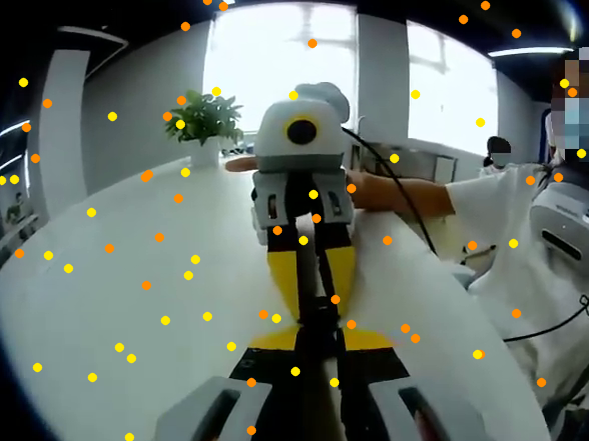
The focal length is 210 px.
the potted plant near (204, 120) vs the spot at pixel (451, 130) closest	The potted plant near (204, 120).
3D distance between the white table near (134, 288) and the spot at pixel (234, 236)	13.9 cm.
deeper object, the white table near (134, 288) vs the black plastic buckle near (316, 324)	The white table.
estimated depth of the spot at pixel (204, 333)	12.5 cm.
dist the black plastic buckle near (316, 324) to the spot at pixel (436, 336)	8.8 cm.
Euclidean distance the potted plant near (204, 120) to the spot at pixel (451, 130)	275.5 cm.
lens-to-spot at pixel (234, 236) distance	25.8 cm.
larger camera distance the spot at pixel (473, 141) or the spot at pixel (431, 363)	The spot at pixel (473, 141).
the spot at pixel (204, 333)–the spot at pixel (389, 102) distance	259.9 cm.
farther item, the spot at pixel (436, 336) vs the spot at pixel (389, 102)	The spot at pixel (389, 102).
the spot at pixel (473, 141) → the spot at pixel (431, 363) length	323.6 cm.
